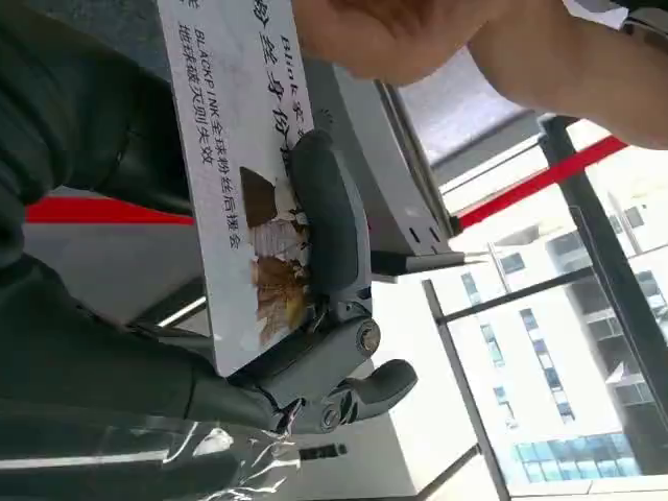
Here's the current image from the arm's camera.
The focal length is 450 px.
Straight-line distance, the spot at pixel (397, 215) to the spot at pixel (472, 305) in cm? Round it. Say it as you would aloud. two hundred eighty-seven centimetres
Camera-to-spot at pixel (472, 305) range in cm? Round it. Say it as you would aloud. three hundred eighty-four centimetres
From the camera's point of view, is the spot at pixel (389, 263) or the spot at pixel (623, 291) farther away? the spot at pixel (623, 291)
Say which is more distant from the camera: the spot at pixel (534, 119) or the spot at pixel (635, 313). the spot at pixel (534, 119)
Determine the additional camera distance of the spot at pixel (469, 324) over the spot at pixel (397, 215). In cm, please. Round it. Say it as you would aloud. two hundred sixty-six centimetres
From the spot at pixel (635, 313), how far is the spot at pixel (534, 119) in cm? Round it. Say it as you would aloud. one hundred sixty-eight centimetres
